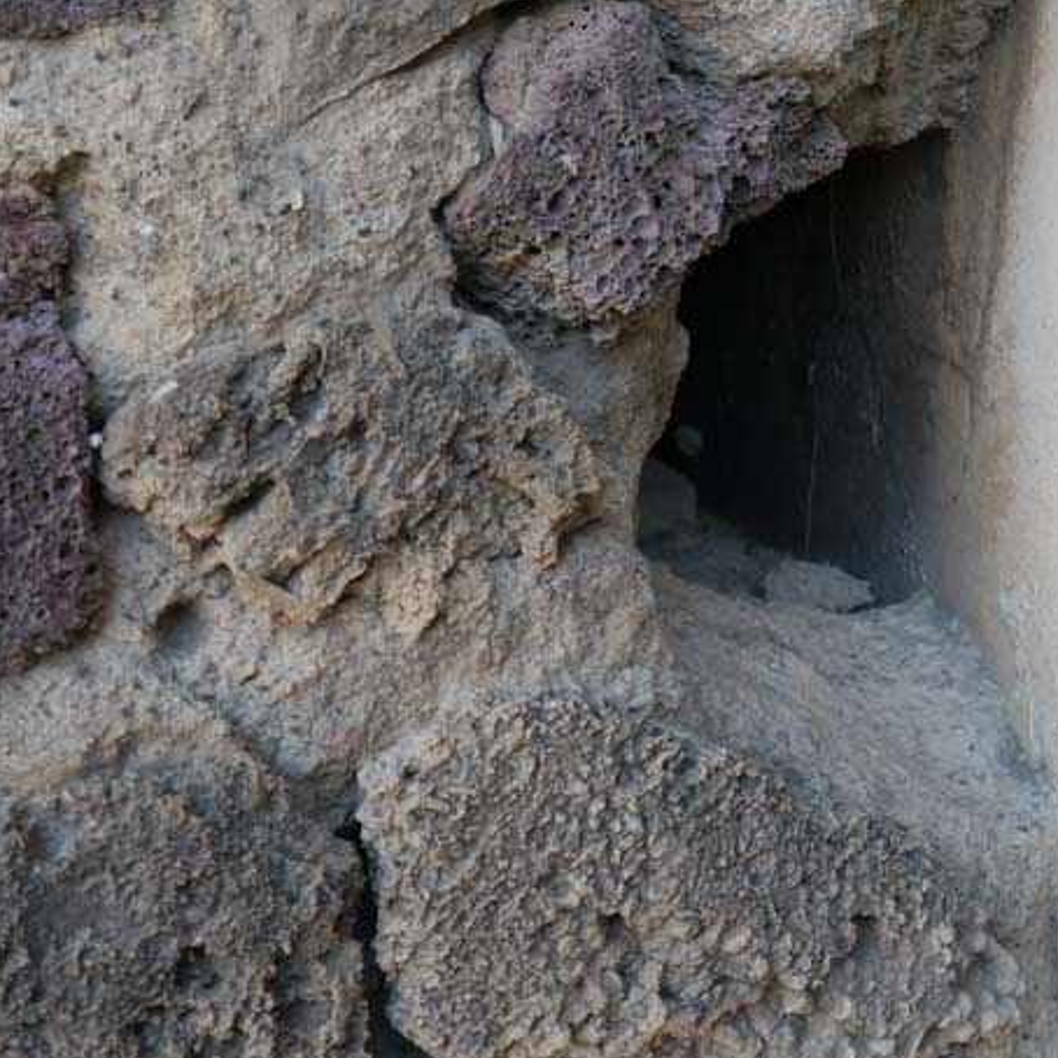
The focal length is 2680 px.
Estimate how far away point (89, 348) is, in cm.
83.9
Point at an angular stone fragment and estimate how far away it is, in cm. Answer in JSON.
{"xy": [658, 912], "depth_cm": 89.9}
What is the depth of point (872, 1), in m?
0.929
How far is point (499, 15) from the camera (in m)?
0.879
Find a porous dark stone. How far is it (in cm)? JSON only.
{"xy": [621, 168], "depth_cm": 88.3}
